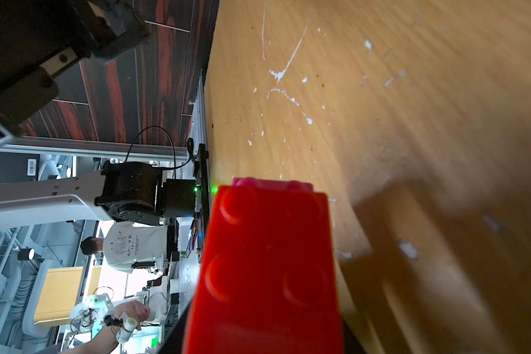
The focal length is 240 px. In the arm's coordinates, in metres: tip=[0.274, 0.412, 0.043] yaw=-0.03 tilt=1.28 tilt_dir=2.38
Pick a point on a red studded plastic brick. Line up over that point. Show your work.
Red studded plastic brick: pixel (289, 336)
Where the gripper would land: (330, 289)
Offset right in the picture ≈ 0.041 m (as if seen from straight overhead; perspective puts the point's pixel left of the landing spot)
Offset up in the picture ≈ 0.003 m
Picture right, in the arm's axes = (cos(yaw), sin(yaw)) = (cos(-0.03), sin(-0.03)) = (1.000, -0.030)
Picture up, in the arm's axes = (-sin(yaw), cos(yaw)) = (0.030, 1.000)
Move = offset right × picture right + offset up × picture up = 0.041 × (1.000, -0.030) + 0.003 × (0.030, 1.000) = (0.041, 0.002) m
Target = tip + move = (0.274, 0.412) + (0.041, 0.002) = (0.315, 0.414) m
Distance to move = √(0.041² + 0.002²) = 0.041 m
Lined up before moving (within 0.02 m)? 0.041 ≥ 0.02, so no
